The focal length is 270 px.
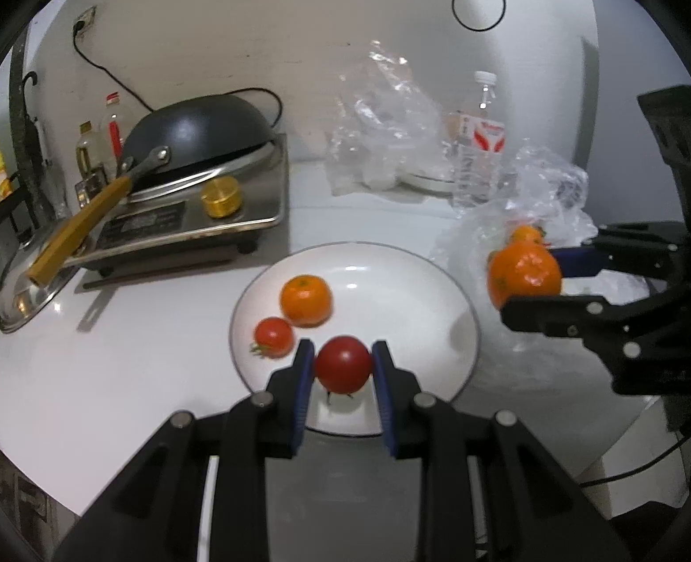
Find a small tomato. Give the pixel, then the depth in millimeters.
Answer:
[273, 336], 173 millimeters

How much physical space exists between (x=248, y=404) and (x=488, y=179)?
396 mm

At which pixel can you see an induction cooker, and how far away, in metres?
(202,217), 0.228 metres

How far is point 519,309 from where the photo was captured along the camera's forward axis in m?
0.105

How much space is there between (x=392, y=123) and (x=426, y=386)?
1.063ft

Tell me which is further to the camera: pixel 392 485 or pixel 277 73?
pixel 277 73

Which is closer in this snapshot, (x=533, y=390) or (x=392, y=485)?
(x=392, y=485)

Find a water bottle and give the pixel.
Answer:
[480, 142]

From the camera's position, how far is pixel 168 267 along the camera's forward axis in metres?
0.271

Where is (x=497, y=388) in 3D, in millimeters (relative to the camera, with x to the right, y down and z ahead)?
(113, 79, 165)

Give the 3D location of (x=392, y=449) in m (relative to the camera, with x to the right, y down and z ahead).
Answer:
(0.014, 0.050, 0.068)

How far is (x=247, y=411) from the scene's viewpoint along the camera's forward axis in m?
0.069

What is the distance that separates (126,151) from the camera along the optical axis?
275 millimetres

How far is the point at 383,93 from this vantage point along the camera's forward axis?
305 millimetres

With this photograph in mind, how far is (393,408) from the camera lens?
7.5 cm

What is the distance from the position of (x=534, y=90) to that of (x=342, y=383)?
3.043 ft

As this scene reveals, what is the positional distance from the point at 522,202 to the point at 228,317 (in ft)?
1.197

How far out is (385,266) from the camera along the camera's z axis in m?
0.244

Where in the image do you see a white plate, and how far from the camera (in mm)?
(387, 279), 241 mm

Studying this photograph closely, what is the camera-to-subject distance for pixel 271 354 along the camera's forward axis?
175 mm

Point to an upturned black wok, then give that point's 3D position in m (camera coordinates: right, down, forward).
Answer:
[198,129], at (-0.206, -0.213, 0.294)

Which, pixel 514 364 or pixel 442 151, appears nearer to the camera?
pixel 514 364

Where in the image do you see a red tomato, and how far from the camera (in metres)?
(343, 370), 0.106 metres
